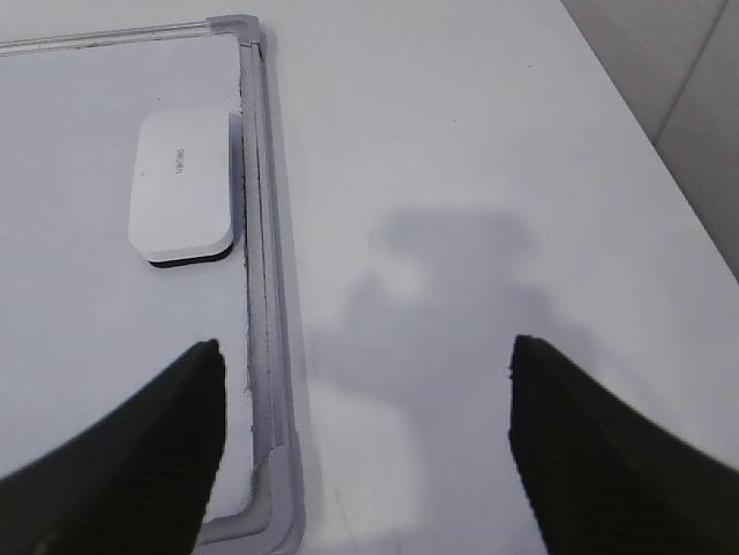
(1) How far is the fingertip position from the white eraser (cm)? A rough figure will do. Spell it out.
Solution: Twenty-seven centimetres.
